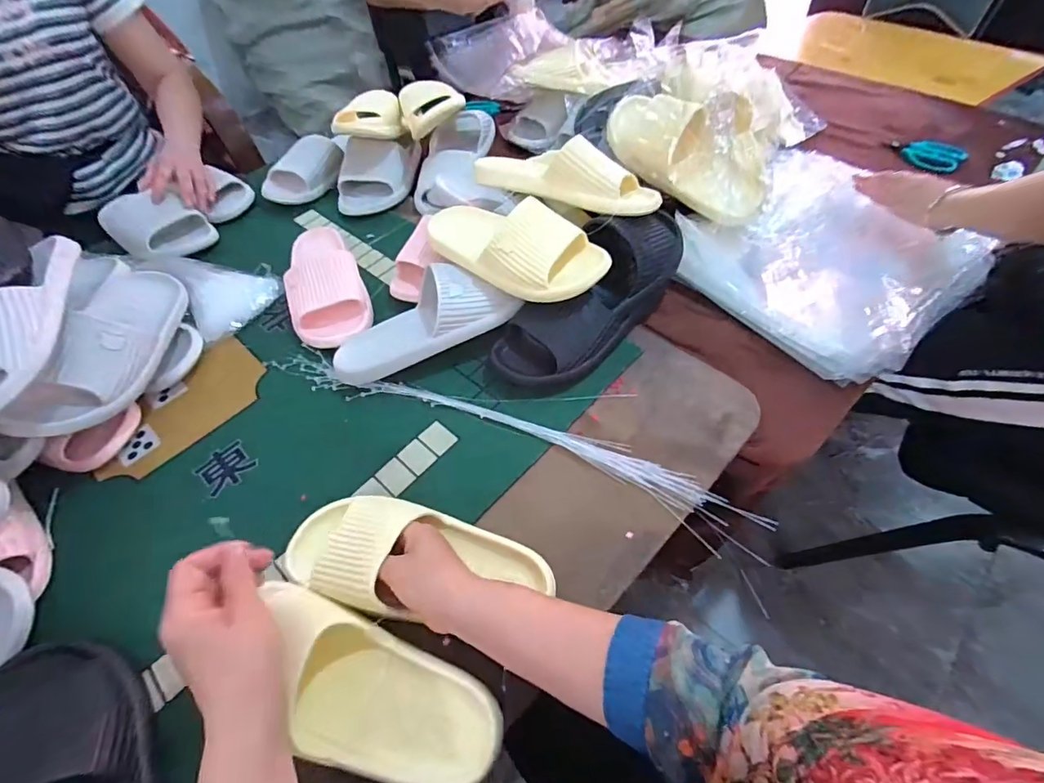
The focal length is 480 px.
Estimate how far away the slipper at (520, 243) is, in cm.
56.2
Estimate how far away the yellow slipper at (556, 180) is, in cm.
59.2
